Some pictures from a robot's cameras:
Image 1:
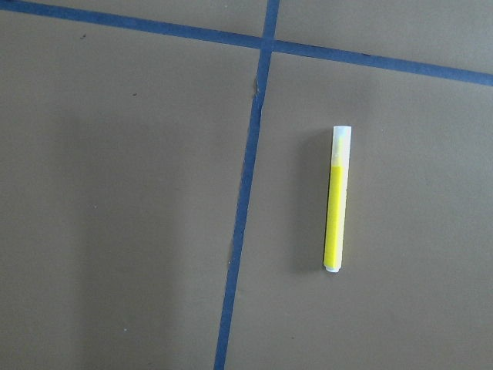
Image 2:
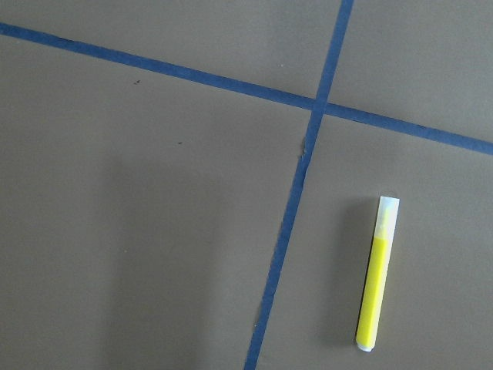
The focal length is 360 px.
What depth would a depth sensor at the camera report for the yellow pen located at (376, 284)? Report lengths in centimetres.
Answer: 30.5 centimetres
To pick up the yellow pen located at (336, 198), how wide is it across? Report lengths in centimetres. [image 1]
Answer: 1.6 centimetres
